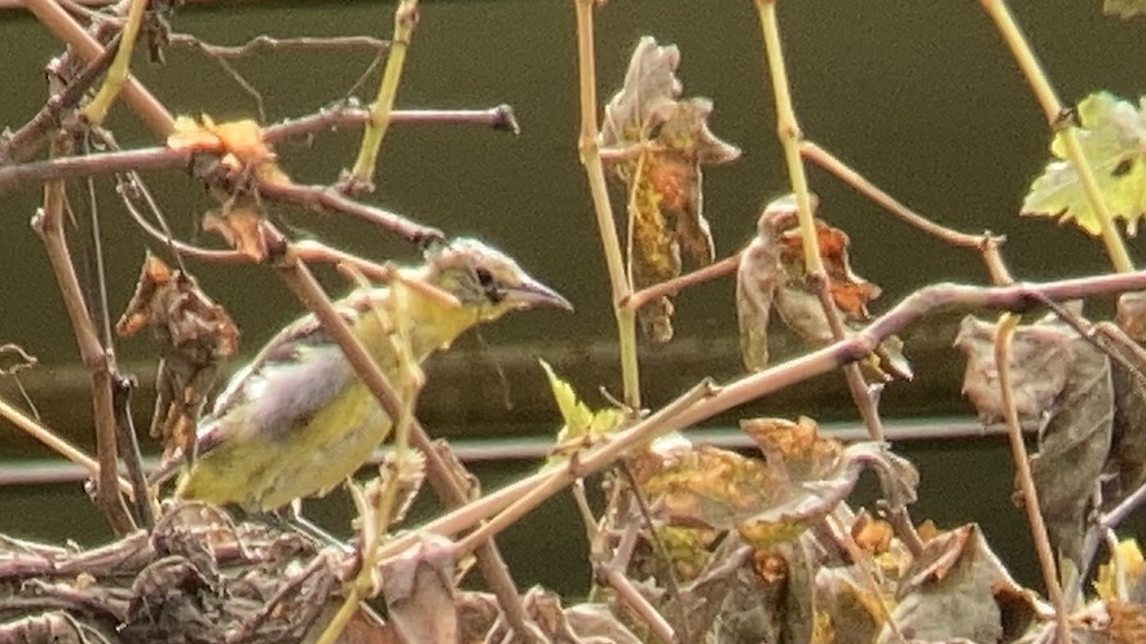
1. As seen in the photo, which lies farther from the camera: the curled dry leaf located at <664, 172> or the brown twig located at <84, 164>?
The curled dry leaf, it's more distant.
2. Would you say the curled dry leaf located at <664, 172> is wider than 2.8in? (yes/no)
No
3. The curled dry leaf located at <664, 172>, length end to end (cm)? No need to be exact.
close to 8cm
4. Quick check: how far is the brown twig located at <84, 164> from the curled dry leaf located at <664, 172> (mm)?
Straight line: 212mm.
